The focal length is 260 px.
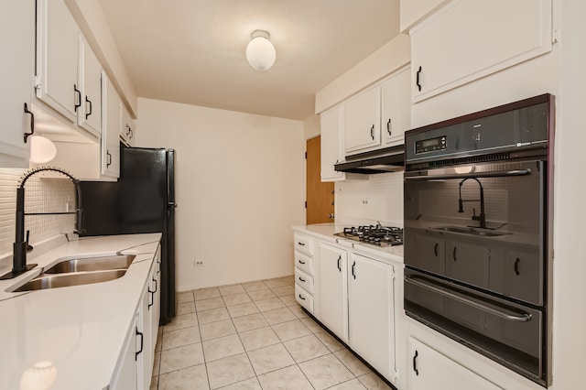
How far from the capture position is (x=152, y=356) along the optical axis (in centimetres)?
182

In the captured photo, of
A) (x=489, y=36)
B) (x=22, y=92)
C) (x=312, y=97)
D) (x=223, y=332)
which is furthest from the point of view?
(x=312, y=97)

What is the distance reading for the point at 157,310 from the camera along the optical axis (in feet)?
7.09

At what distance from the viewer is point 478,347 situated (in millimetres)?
1136

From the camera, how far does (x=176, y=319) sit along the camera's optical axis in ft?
8.96

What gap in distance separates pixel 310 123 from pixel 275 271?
2.37 meters

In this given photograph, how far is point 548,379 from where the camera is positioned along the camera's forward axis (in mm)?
943

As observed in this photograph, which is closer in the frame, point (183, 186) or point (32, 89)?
point (32, 89)

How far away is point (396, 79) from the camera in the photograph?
2080 millimetres

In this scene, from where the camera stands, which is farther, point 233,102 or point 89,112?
point 233,102

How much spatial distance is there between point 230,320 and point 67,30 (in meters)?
2.59

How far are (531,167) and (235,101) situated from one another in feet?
10.1

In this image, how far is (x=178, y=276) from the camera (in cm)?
347

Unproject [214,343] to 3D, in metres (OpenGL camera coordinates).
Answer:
(-0.69, -1.31, -2.30)

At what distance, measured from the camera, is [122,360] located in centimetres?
78

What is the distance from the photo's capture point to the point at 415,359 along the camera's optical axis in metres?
1.46

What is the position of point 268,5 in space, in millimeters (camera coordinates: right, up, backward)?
(-157, 1221, -1690)

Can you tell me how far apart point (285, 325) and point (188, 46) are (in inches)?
106

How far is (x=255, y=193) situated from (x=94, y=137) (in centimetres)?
239

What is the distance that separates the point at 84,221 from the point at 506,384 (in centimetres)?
308

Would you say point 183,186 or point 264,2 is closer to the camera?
point 264,2

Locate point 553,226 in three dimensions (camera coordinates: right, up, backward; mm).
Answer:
(945, -115, -949)

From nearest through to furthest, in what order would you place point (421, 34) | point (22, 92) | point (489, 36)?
point (22, 92), point (489, 36), point (421, 34)
